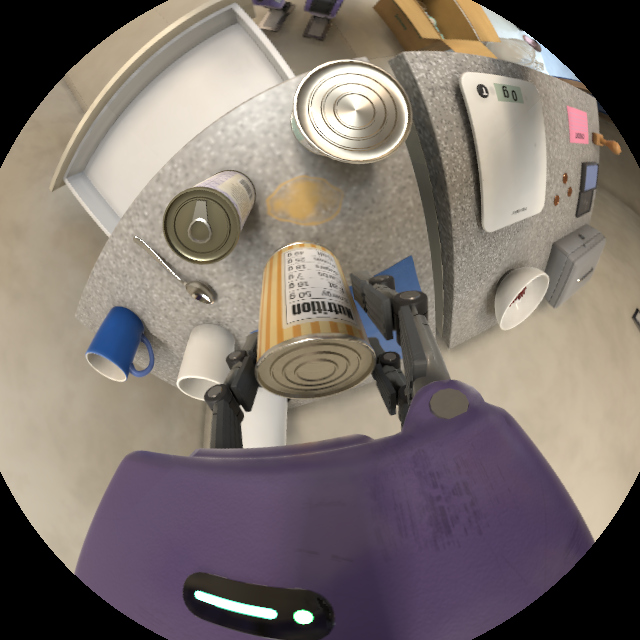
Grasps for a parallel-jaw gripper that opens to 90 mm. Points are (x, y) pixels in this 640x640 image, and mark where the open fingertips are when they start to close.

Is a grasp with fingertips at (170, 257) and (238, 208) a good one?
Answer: No

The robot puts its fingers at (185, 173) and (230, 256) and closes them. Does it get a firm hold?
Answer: Yes

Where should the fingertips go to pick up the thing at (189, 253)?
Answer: [[177, 182], [246, 244]]

